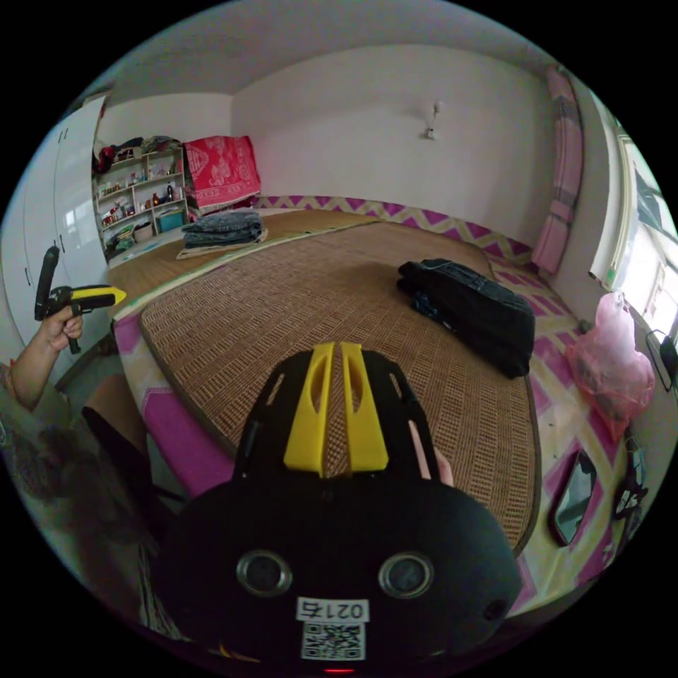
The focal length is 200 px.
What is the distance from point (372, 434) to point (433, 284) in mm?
520

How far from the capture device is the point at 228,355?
1.183 ft

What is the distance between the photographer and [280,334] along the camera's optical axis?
0.41 metres

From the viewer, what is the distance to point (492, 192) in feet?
3.99

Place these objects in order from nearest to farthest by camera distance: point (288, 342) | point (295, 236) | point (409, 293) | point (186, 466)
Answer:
point (186, 466) → point (288, 342) → point (409, 293) → point (295, 236)

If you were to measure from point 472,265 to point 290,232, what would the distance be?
1.12 m

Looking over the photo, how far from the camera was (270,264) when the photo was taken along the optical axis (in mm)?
705

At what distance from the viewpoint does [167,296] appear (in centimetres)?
52.0

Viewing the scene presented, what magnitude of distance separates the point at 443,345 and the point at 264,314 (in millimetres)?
422

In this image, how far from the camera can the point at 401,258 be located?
878 mm

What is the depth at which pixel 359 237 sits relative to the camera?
1107 millimetres

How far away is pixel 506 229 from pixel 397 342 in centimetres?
203.3

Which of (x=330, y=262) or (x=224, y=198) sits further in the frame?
(x=224, y=198)

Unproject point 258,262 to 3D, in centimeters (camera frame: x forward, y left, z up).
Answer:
(71.8, 32.8, 32.7)

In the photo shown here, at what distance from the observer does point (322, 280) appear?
0.61 m

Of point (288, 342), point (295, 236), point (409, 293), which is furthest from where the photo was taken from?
point (295, 236)

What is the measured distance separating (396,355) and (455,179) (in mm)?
2098

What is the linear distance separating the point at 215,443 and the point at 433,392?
36.5 centimetres

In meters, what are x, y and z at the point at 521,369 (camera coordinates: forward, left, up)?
(0.327, -0.387, -0.053)

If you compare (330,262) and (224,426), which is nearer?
(224,426)

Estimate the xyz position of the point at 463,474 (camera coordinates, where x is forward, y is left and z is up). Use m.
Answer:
(0.217, -0.171, -0.181)

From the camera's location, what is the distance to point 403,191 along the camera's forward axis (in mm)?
1651

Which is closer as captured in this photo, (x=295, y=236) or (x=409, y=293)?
(x=409, y=293)
